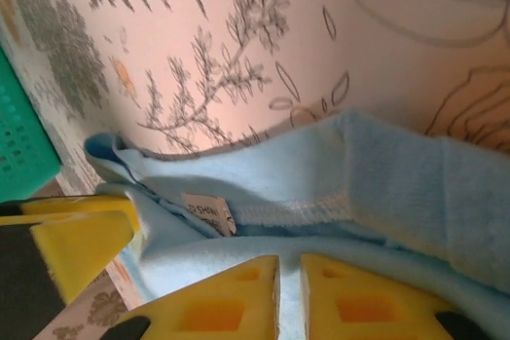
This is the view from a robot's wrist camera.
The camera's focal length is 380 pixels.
Report the horizontal and vertical correction that brings the gripper in line with the blue fabric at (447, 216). A rough figure will do.
You point straight at the blue fabric after moving 0.03 m right and 0.03 m up.
